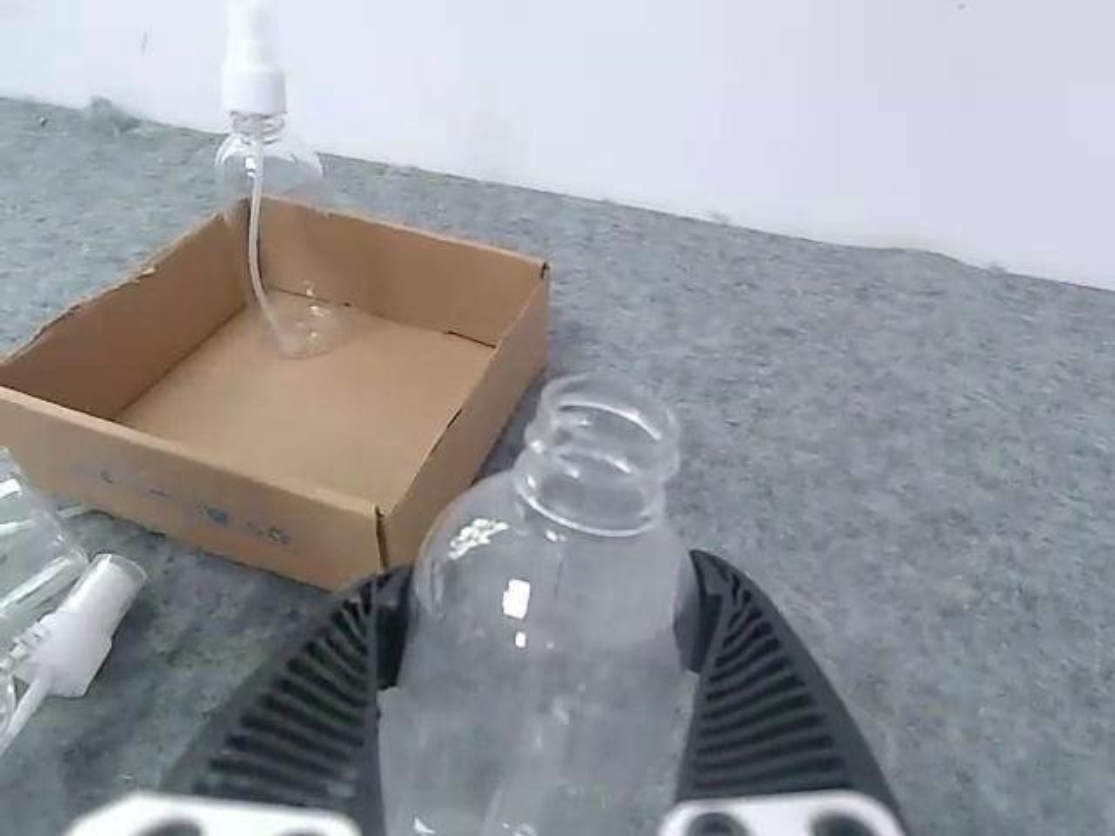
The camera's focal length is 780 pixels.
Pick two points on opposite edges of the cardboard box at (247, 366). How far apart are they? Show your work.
True size ~ 17.3 cm
Endpoints: (66, 311), (491, 442)
Apparent size = sqrt((491 - 66)**2 + (442 - 311)**2) = 445 px
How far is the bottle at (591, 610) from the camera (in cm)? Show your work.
True size ~ 4.2 cm
Endpoints: (411, 600), (691, 616)
Apparent size = sqrt((691 - 411)**2 + (616 - 600)**2) = 280 px
Depth = focal length * true size / apparent size = 780 * 4.2 / 280 = 11.7 cm
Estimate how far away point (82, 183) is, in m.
0.499
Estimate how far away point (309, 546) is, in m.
0.270
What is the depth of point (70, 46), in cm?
54.6
